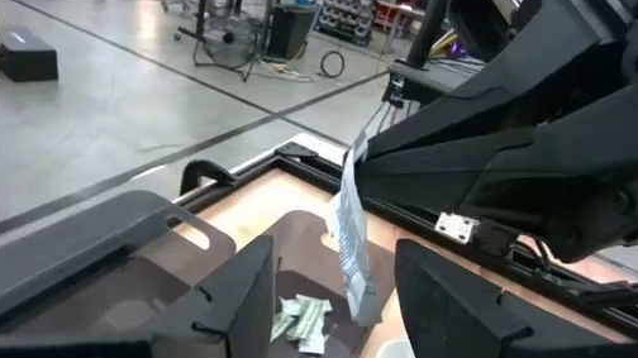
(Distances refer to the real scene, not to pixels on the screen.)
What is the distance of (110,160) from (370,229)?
74.36 inches

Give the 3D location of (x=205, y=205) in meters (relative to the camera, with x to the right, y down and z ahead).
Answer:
(-0.158, 0.037, 0.565)

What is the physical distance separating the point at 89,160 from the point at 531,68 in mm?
2297

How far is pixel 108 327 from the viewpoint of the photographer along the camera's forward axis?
1.202ft

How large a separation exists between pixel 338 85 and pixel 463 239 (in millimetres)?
3566

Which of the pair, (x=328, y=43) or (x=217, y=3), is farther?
(x=328, y=43)

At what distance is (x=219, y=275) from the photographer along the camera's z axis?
8.0 centimetres

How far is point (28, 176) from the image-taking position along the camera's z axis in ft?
5.983

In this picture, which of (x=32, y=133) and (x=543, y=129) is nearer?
(x=543, y=129)

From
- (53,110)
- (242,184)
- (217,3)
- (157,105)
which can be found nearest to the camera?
(242,184)

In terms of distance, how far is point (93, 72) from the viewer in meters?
2.940

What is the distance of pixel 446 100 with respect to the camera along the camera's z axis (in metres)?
0.130

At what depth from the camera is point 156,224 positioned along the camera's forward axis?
45.0cm

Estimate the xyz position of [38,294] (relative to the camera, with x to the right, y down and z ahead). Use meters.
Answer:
(-0.254, 0.104, 0.357)

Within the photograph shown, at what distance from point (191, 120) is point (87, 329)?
8.067 feet

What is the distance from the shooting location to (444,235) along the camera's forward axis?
63.1 cm

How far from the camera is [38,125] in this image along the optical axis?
2187 mm

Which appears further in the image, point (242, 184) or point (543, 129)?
point (242, 184)

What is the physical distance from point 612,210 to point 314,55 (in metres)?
4.644

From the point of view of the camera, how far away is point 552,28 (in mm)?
122

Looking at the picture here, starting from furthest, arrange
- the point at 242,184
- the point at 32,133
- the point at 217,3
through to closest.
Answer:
1. the point at 217,3
2. the point at 32,133
3. the point at 242,184

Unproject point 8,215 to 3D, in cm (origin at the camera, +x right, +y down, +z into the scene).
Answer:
(-126.3, 14.9, 159.7)

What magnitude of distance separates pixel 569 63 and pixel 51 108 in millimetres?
2833
